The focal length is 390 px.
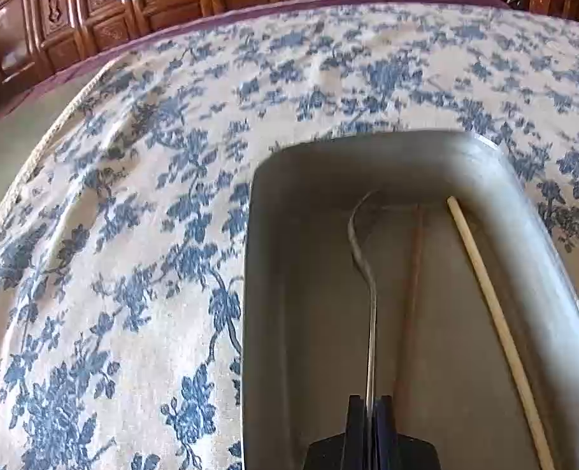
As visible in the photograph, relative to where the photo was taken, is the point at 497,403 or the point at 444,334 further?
the point at 444,334

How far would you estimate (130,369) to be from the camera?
19.1 cm

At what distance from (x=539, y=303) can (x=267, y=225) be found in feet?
0.42

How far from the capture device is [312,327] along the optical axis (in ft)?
0.61

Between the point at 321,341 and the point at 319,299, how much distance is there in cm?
2.4

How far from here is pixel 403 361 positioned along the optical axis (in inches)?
6.41

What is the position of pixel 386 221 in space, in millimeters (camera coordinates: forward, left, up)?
(218, -55, 8)

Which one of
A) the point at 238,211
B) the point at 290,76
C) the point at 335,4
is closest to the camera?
the point at 238,211

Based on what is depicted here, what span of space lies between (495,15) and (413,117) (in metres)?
0.38

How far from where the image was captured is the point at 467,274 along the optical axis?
18.5 centimetres

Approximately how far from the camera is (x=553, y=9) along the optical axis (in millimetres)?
684

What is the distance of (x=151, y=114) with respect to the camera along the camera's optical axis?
1.270 ft

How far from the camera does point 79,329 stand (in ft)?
0.71

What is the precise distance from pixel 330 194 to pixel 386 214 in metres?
0.04

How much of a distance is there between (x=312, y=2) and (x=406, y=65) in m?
0.79

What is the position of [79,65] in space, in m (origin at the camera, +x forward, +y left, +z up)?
(1.134, 0.749, 0.611)

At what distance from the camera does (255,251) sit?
161mm

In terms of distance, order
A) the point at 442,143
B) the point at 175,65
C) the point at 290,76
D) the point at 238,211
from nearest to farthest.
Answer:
the point at 442,143 < the point at 238,211 < the point at 290,76 < the point at 175,65

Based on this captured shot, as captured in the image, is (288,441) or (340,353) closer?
(288,441)

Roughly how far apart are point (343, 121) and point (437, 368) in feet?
0.69

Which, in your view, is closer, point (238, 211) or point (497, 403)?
point (497, 403)

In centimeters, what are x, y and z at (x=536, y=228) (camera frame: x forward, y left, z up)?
(13.7, -9.9, 0.6)

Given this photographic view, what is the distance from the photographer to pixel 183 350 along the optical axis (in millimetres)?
191
